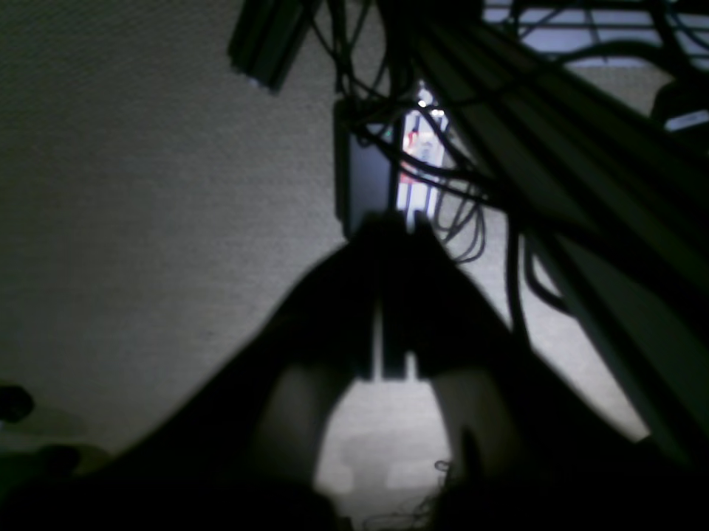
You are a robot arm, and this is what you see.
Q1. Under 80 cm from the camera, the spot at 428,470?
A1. no

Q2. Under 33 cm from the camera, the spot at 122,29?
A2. no

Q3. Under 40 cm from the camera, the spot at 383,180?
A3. no

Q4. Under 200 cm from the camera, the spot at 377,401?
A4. yes

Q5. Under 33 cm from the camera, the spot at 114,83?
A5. no

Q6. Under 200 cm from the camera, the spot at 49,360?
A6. yes

